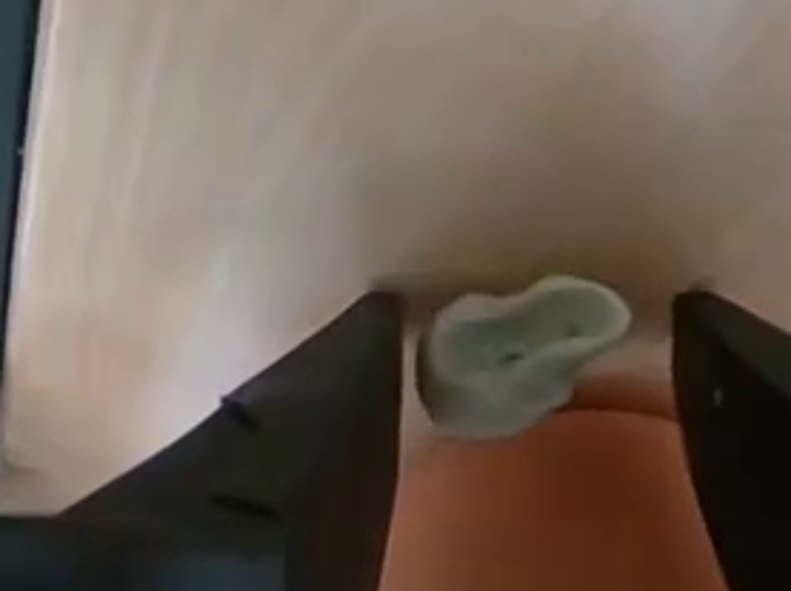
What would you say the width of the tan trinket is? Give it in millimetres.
About 24 millimeters, judging by the image.

